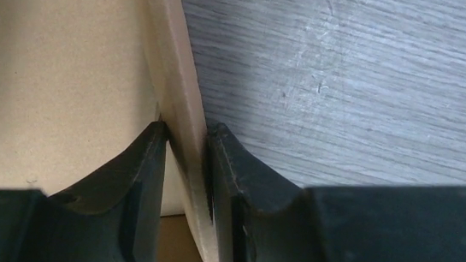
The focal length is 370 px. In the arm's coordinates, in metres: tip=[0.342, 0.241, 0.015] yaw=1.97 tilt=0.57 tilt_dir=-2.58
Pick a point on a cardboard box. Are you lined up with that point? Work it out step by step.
Cardboard box: pixel (12, 43)
Spot straight below the gripper: (185, 130)
Offset right in the picture ≈ -0.068 m
Offset up in the picture ≈ 0.035 m
Picture right, in the arm's axes = (cos(yaw), sin(yaw)) = (cos(1.97), sin(1.97)) = (-0.389, 0.921)
Picture up, in the arm's axes = (-sin(yaw), cos(yaw)) = (-0.921, -0.389)
Move = offset right × picture right + offset up × picture up = -0.068 × (-0.389, 0.921) + 0.035 × (-0.921, -0.389) = (-0.006, -0.076) m
Goal = tip + move = (0.342, 0.241) + (-0.006, -0.076) = (0.336, 0.165) m
Length of the move = √((-0.006)² + (-0.076)²) = 0.076 m
Lined up (within 0.02 m)? 0.076 ≥ 0.02, so no
